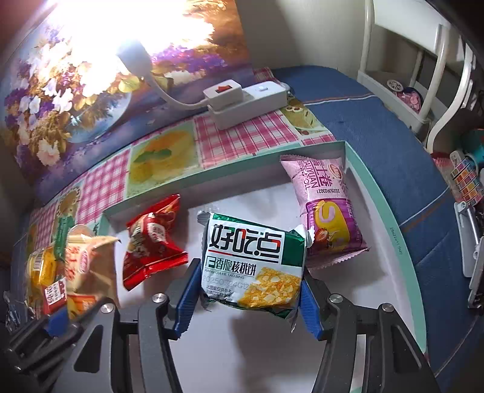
1. Not the length, the width: how wide is the white-and-green walnut-cookie packet at (254, 266) (centimeters)?
5.8 centimetres
2. Which has more distance from the camera: the white power strip at (245, 103) or the pink swiss-roll packet at (327, 209)?
the white power strip
3. camera to the red packet at (151, 242) distance pls
Give it in centimeters.
13.2 centimetres
